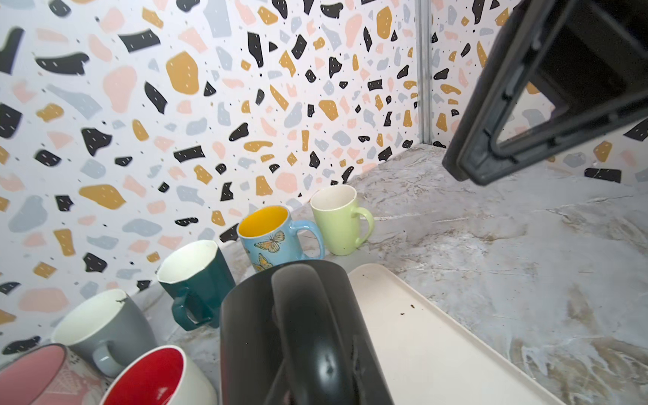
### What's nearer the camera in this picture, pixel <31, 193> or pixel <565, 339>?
Pixel <565, 339>.

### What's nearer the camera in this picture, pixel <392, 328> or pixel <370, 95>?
Pixel <392, 328>.

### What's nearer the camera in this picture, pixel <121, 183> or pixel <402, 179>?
Pixel <121, 183>.

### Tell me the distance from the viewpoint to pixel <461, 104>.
725mm or so.

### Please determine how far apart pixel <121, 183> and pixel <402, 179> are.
About 602mm apart.

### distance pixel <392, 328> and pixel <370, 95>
Just about 581mm.

